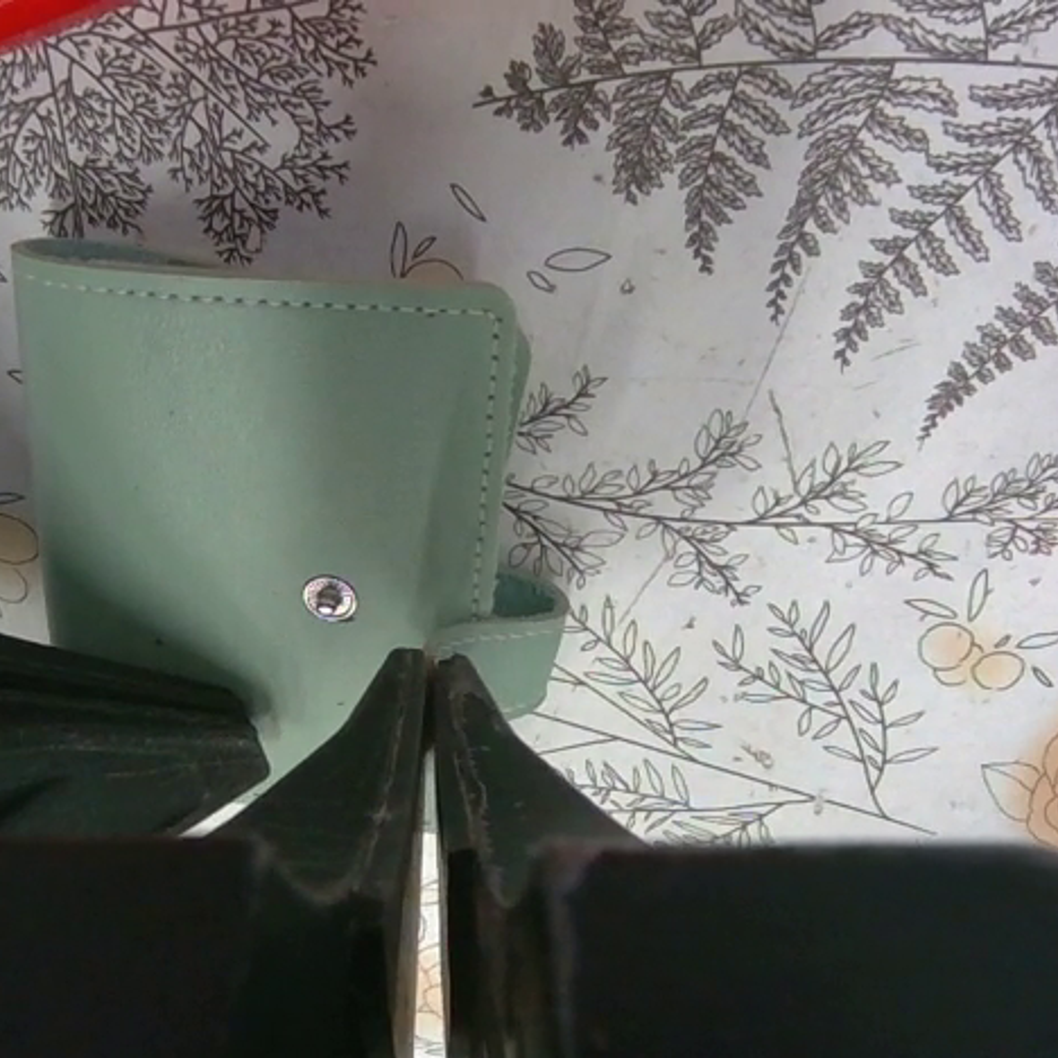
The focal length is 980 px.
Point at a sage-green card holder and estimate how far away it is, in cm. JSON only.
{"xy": [270, 419], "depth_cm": 15.0}
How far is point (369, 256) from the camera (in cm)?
14.8
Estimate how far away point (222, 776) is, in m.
0.167
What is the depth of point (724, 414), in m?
0.153
